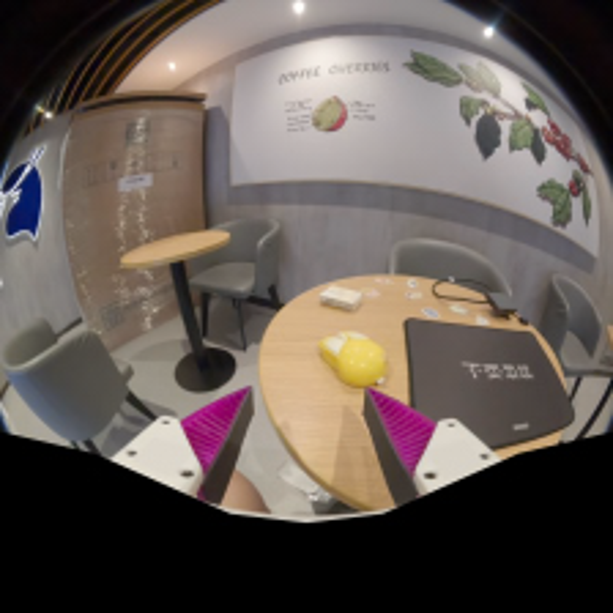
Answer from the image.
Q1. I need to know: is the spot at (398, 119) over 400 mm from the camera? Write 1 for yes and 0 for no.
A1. 1

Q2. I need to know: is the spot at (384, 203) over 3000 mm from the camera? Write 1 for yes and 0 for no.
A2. 0

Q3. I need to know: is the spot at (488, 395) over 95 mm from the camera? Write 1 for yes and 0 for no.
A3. 1

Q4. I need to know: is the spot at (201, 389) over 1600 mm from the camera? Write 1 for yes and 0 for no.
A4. 0

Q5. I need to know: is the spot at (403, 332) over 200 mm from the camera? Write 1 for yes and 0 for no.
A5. 1

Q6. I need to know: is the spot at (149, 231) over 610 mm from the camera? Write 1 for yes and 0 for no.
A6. 1

